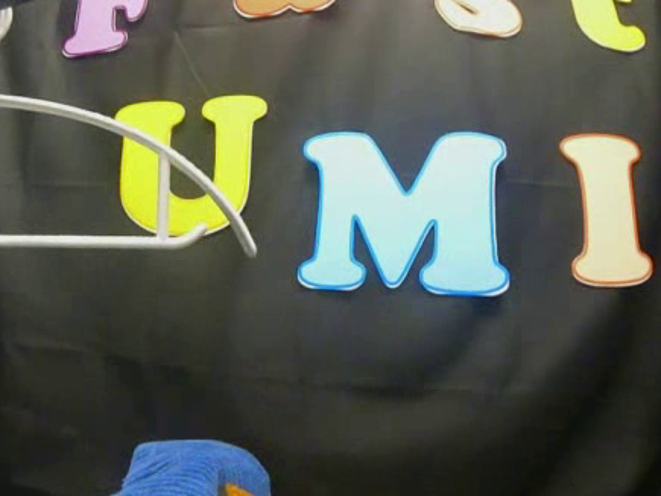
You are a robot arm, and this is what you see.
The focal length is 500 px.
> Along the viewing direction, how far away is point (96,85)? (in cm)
94.9
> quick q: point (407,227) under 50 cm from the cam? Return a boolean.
false
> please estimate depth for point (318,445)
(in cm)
82.4
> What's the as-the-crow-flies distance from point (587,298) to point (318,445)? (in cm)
57.7
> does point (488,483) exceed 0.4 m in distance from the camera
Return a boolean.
true
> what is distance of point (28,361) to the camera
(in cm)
87.5
